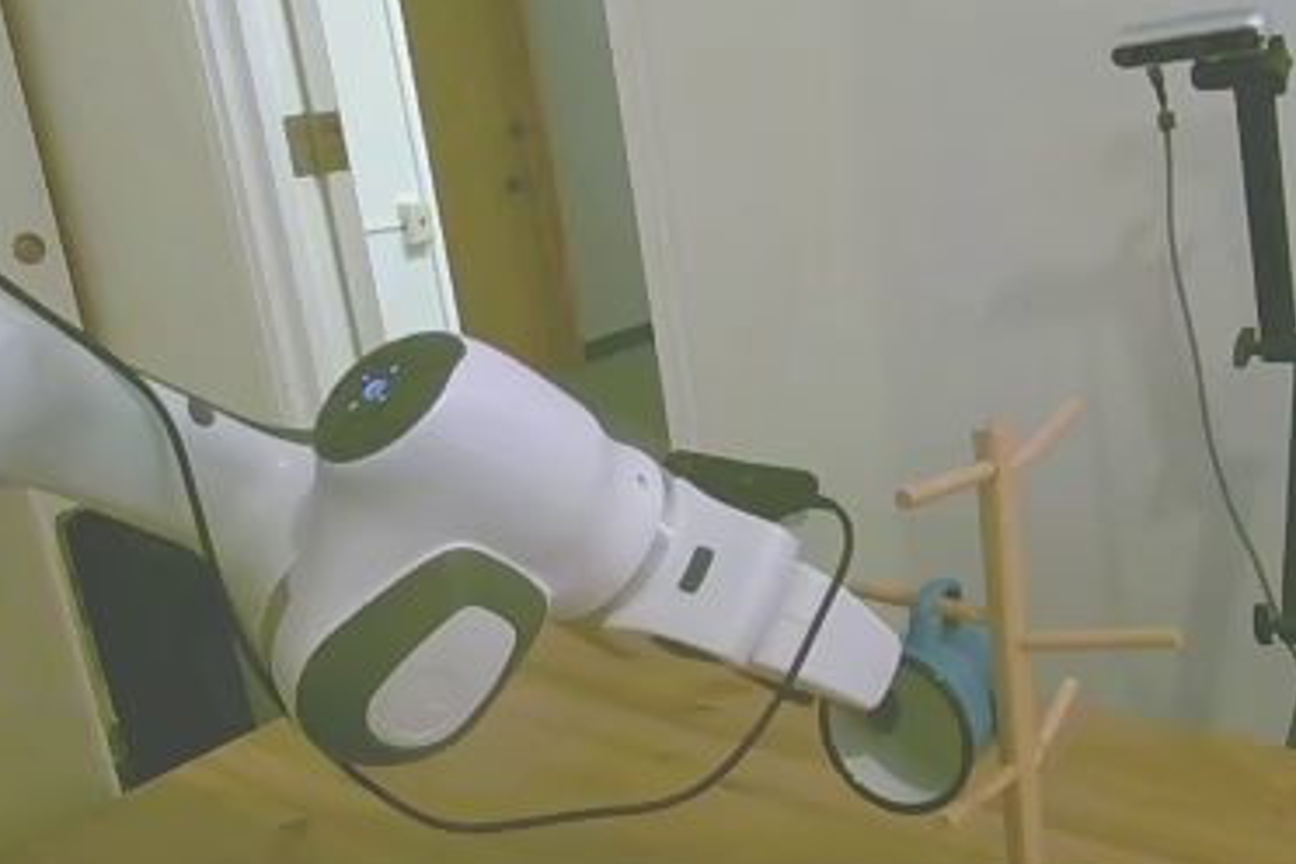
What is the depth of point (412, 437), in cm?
52.5
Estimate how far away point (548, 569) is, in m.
0.58
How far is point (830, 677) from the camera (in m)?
0.61
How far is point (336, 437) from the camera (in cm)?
53.7
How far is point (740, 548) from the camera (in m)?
0.60
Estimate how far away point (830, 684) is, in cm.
60.8
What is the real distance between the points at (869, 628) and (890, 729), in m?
0.14
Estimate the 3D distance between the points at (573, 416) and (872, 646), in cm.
17.3
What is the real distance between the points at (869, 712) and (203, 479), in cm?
34.6
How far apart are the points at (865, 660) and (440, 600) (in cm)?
19.5
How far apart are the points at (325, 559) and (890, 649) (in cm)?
25.3
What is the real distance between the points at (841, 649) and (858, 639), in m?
0.01
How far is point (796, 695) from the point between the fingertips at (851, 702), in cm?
3.3
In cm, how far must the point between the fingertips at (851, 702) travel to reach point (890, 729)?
3.8
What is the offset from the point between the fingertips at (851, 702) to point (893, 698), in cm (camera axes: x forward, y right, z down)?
-3.6, 2.0, -0.9
